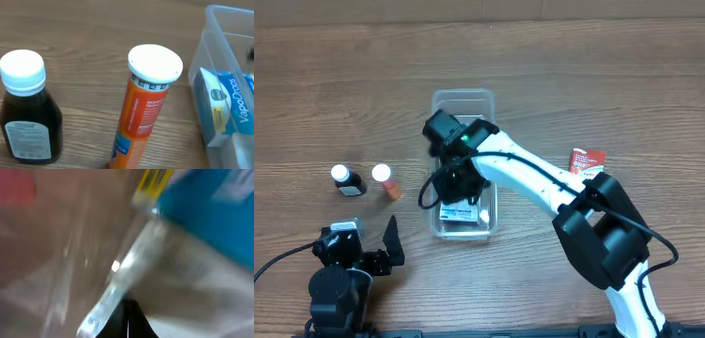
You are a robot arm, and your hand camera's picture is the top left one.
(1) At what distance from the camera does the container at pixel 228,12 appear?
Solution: 31.0 centimetres or so.
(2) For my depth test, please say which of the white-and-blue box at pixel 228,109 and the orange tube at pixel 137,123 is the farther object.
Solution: The white-and-blue box, by depth.
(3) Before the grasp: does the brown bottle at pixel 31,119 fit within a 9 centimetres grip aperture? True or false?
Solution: True
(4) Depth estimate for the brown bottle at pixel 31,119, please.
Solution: Approximately 18.9 centimetres.
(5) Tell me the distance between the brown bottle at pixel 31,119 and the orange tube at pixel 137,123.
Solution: About 8.2 centimetres, straight-line.
